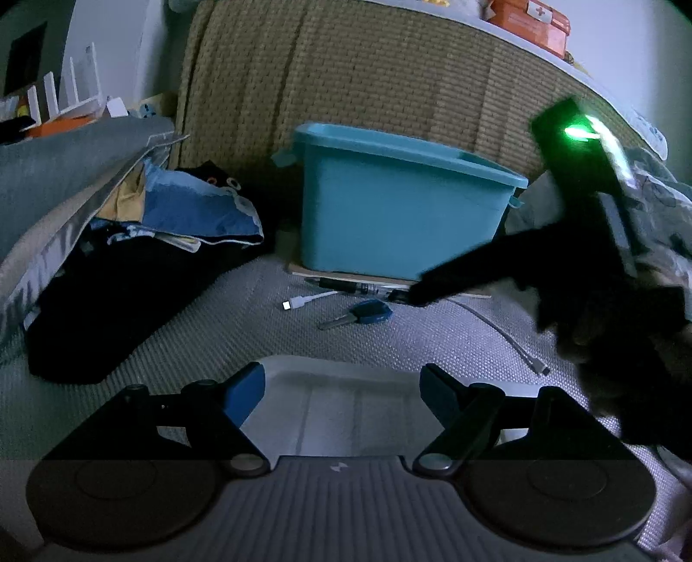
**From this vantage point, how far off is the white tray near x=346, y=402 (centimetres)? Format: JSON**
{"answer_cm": 20.8}

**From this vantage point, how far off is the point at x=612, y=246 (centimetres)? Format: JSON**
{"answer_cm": 10.6}

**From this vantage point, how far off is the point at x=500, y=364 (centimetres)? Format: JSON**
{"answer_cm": 27.0}

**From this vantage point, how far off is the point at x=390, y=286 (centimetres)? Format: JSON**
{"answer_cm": 36.7}

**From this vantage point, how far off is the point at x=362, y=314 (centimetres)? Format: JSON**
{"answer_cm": 30.2}

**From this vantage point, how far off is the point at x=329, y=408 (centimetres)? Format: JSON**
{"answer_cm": 20.1}

